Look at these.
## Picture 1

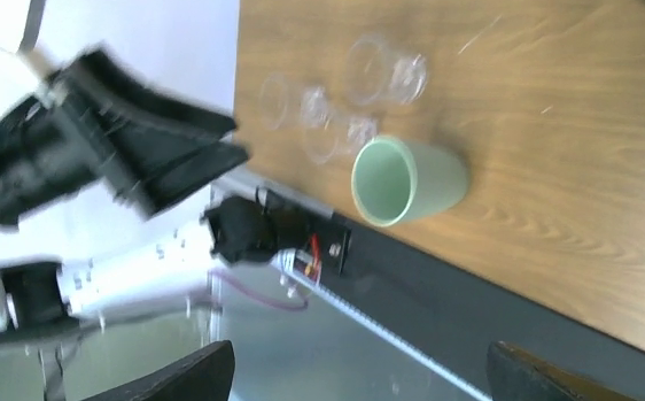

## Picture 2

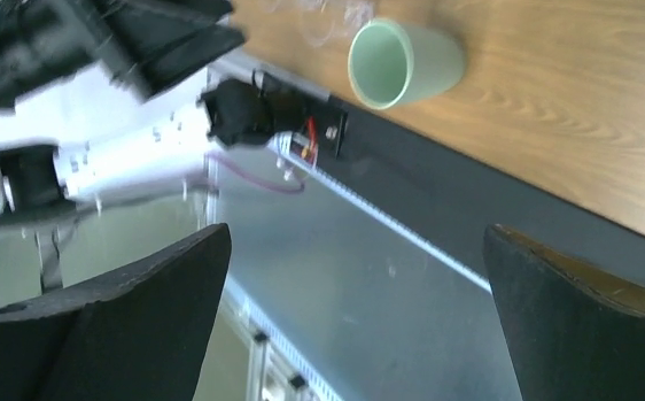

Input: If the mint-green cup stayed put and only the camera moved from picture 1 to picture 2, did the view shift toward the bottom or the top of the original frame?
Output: the bottom
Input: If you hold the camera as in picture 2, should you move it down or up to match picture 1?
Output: up
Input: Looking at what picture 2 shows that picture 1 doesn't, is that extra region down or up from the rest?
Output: down
